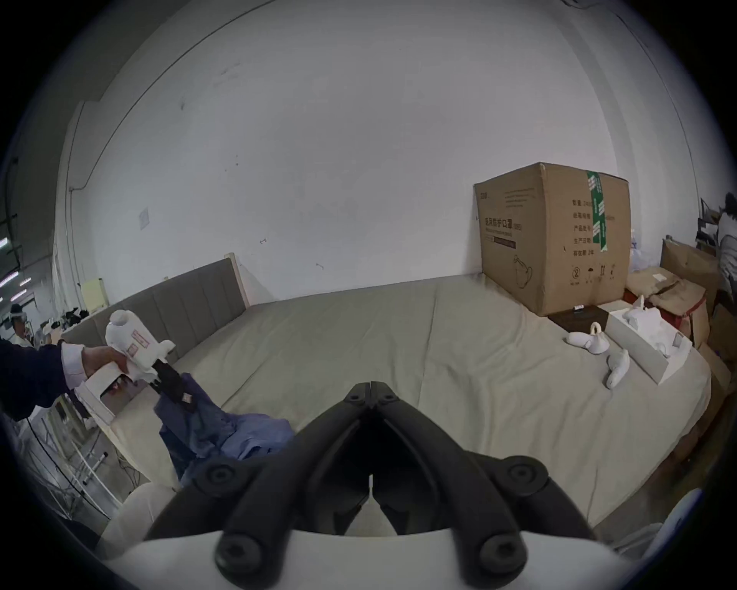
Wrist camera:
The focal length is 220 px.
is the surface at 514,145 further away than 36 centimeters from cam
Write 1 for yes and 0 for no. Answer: 1
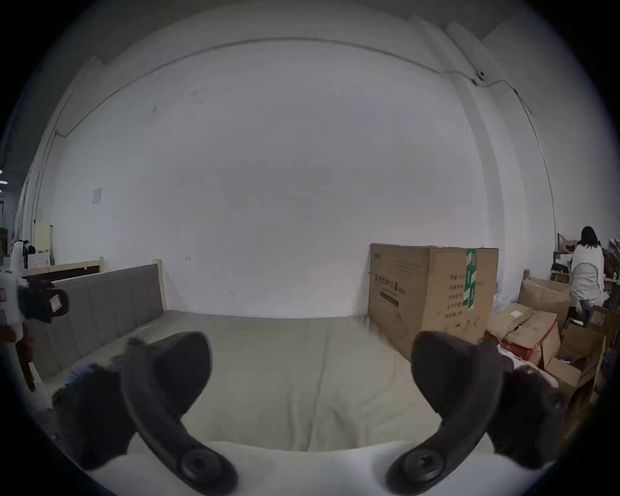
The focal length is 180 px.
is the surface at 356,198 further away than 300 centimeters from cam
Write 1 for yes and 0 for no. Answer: 0
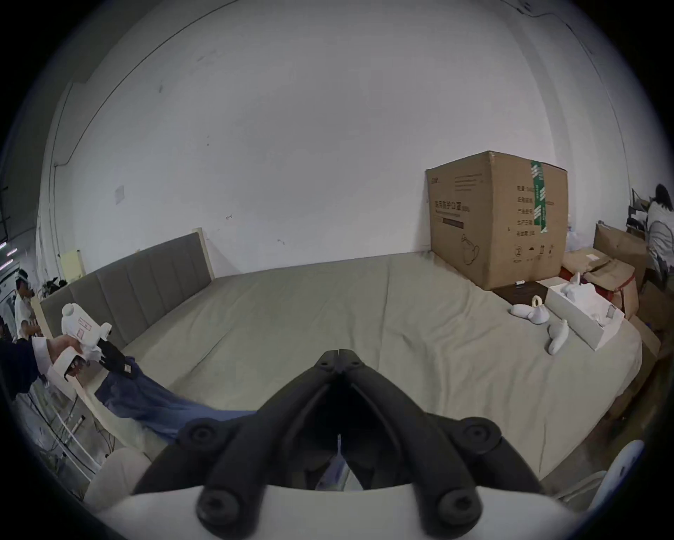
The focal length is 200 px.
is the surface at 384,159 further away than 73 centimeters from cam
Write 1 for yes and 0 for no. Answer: 1
